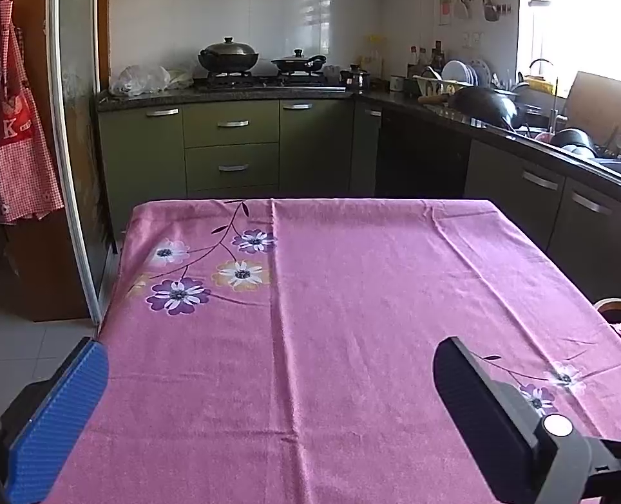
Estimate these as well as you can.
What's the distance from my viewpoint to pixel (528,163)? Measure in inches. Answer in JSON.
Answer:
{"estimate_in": 38.9}
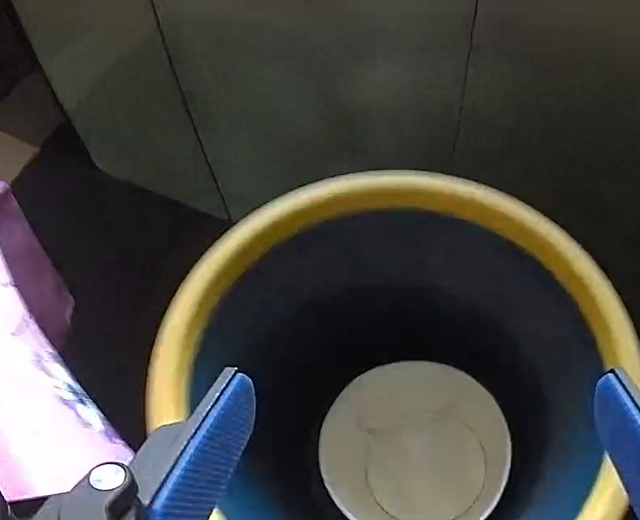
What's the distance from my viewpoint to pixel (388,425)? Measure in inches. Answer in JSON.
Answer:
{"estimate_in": 13.1}
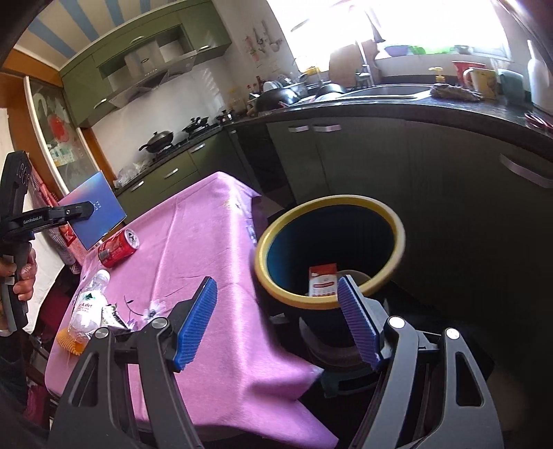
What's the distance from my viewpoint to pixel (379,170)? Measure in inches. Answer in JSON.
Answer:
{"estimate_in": 21.6}
